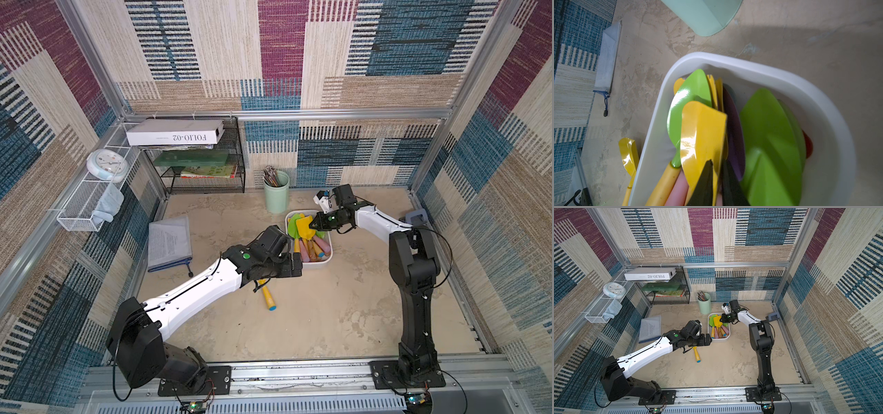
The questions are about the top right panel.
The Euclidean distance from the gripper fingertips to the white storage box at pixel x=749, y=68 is 7.8 centimeters.
